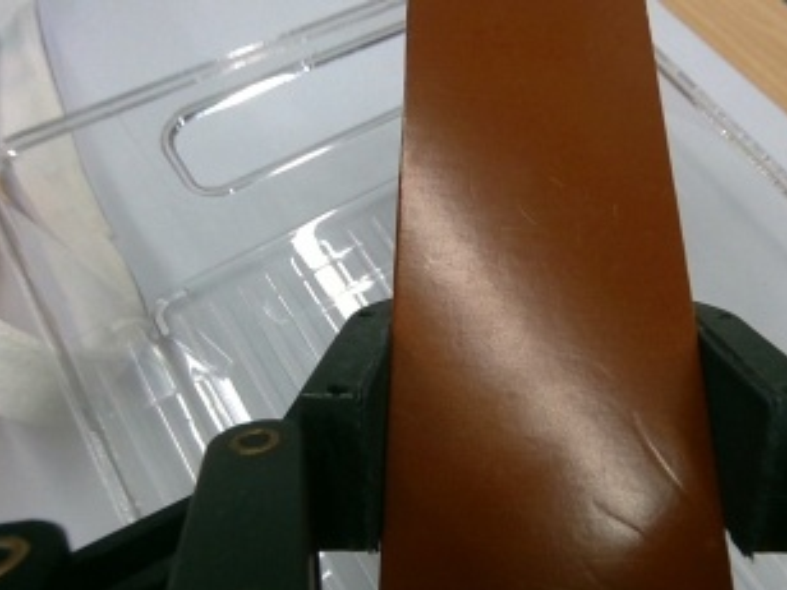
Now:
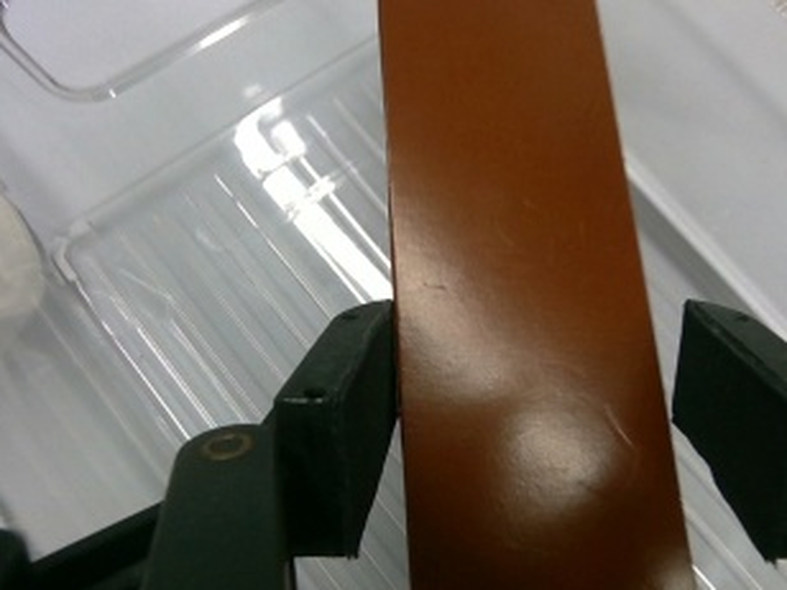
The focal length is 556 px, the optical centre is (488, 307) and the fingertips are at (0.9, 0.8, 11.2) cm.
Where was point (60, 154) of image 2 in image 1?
[175, 234]
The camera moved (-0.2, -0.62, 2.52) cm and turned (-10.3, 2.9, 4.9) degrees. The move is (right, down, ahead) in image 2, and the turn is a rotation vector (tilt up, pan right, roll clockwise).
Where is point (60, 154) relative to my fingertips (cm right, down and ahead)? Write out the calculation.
Match in image 1: (175, 234)
Lens distortion: small
Without the rotation = (175, 234) rotated by (10.3, -2.9, -4.9) degrees = (114, 156)
Shift in x = 114 − 60 = 54 px
Pixels from centre = 114 − 488 = -374 px
Depth = (focal length × move right − pixels from centre × move ahead) / shift = (556 × (-0.2) − (-374) × 2.52) / 54 = (-111.2 − (-942.48)) / 54 = 831.28 / 54 = 15.4 cm
Right of the camera ≈ -12.0 cm
Down from the camera ≈ -4.3 cm
From the fingertips = (right, down, depth) − fingertips = (-12.0, -4.3, 15.4) − (0.9, 0.8, 11.2) = (-12.9, -5.1, 4.2) cm
Would the fingertips close on that exact spot? no
